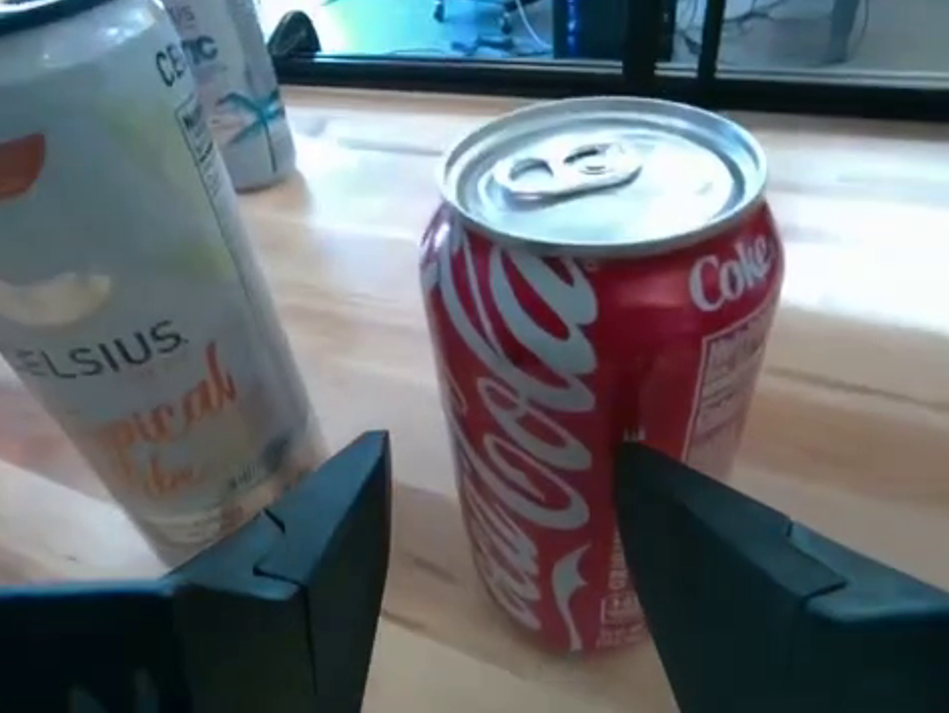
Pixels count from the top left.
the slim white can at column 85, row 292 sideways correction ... 8 cm to the left
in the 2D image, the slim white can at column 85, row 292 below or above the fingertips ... above
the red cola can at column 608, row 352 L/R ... right
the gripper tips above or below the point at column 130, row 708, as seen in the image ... above
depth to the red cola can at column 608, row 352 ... 10 cm
